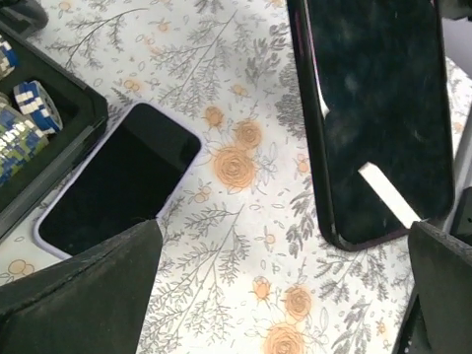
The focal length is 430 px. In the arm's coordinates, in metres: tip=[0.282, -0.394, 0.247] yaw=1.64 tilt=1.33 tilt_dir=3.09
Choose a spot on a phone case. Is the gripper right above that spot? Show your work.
Phone case: at (49, 249)
Going straight down, the gripper lands at: (156, 308)
Gap right in the picture ~ -0.085 m
Gap up in the picture ~ 0.036 m
Picture right, in the arm's axes = (cos(yaw), sin(yaw)) = (cos(1.64), sin(1.64)) = (-0.069, 0.998)
Picture up, in the arm's axes = (-sin(yaw), cos(yaw)) = (-0.998, -0.069)
Move = gap right * picture right + gap up * picture up = -0.085 * (-0.069, 0.998) + 0.036 * (-0.998, -0.069) = (-0.030, -0.087) m
New position = tip + move = (0.282, -0.394) + (-0.030, -0.087) = (0.252, -0.481) m
Distance to move = sqrt((-0.030)**2 + (-0.087)**2) = 0.092 m
Lined up (within 0.02 m)? 0.092 >= 0.02, so no
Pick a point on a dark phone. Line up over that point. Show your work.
Dark phone: at (363, 11)
Going straight down, the gripper lands at: (156, 308)
Gap right in the picture ~ 0.022 m
Gap up in the picture ~ 0.089 m
Picture right, in the arm's axes = (cos(yaw), sin(yaw)) = (cos(1.64), sin(1.64)) = (-0.069, 0.998)
Picture up, in the arm's axes = (-sin(yaw), cos(yaw)) = (-0.998, -0.069)
Move = gap right * picture right + gap up * picture up = 0.022 * (-0.069, 0.998) + 0.089 * (-0.998, -0.069) = (-0.090, 0.016) m
New position = tip + move = (0.282, -0.394) + (-0.090, 0.016) = (0.192, -0.378) m
Distance to move = sqrt((-0.090)**2 + 0.016**2) = 0.091 m
Already lined up (within 0.02 m)? 0.091 >= 0.02, so no
